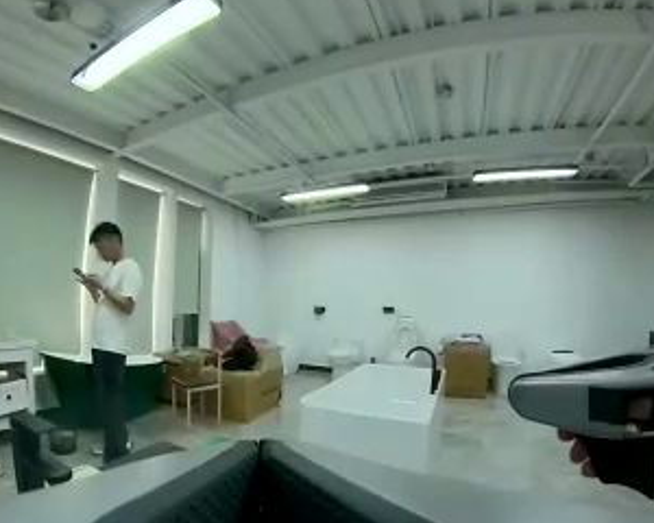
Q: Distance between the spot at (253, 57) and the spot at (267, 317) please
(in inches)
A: Close to 177.9 in.
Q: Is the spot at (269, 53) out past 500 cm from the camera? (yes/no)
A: No.
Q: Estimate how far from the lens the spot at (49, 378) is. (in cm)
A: Approximately 205.6 cm.
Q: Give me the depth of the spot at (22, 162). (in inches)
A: Depth: 87.7 in.
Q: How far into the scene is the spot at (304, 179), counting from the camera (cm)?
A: Close to 428.7 cm.
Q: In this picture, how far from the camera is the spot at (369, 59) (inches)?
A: About 85.9 in from the camera.
